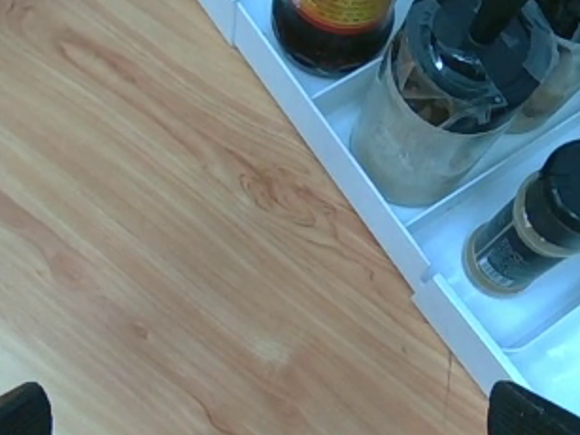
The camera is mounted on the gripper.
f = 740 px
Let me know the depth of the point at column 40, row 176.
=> Roughly 383 millimeters
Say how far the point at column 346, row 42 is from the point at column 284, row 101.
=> Roughly 44 millimeters
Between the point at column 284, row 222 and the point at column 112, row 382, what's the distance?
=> Roughly 121 millimeters
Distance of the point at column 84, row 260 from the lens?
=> Roughly 370 millimeters
